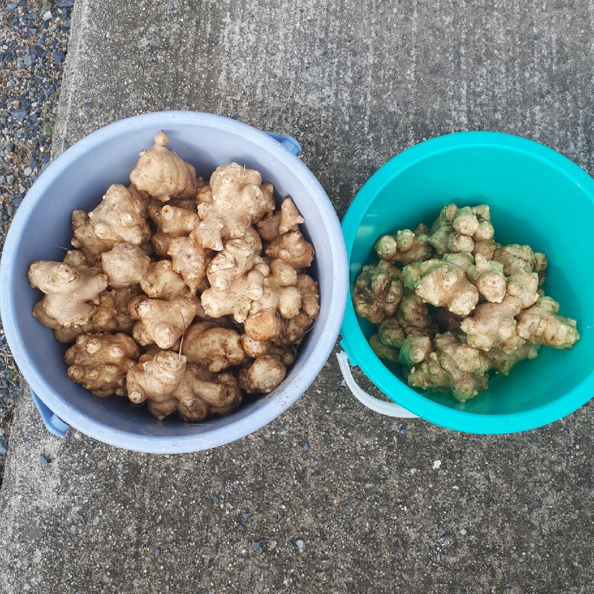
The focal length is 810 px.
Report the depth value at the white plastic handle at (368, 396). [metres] 0.784m
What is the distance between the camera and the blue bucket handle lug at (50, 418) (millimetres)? 679mm
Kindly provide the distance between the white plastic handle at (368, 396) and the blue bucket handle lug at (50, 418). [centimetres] 29.5cm
